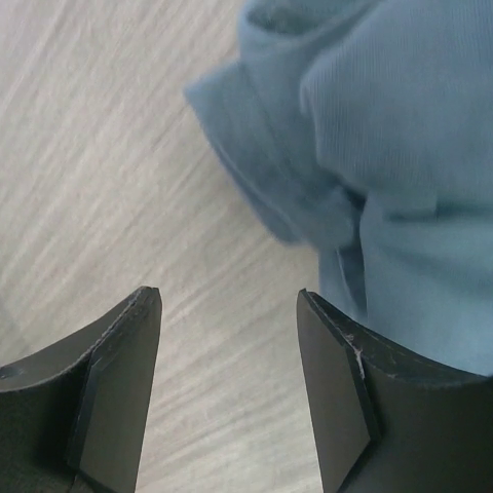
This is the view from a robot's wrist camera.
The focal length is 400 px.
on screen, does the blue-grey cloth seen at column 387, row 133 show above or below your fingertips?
above
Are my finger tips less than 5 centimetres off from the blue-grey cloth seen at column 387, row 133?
no
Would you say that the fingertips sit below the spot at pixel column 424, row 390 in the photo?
no
